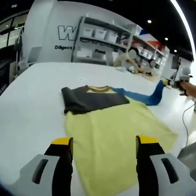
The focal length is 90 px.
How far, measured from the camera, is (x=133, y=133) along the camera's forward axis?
9.16 inches

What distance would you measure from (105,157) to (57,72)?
0.62m

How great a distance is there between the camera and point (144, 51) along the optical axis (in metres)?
2.51

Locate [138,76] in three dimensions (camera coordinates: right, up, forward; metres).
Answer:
(0.540, 0.298, 1.061)

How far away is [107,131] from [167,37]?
5182mm

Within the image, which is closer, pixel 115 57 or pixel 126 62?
pixel 126 62

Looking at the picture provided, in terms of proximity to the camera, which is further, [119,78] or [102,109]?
[119,78]

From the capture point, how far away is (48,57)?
202.7 centimetres

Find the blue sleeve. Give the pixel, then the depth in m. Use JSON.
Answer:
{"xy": [146, 96], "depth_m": 0.497}

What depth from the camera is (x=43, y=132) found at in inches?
7.13

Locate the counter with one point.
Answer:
(21, 102)

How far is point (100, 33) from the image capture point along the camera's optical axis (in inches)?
67.76

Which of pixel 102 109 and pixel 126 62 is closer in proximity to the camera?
pixel 102 109

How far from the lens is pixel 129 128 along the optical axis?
24.8 centimetres

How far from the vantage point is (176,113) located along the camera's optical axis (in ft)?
1.25

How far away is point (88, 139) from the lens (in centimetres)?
19.3

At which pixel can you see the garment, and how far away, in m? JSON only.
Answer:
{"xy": [107, 122], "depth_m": 0.257}

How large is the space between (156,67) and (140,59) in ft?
4.52

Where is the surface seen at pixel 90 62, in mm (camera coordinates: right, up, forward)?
(-236, 1093, 2541)

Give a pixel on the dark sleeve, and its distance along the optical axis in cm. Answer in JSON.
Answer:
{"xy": [83, 98], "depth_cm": 34.0}

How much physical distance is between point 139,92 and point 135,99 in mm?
138
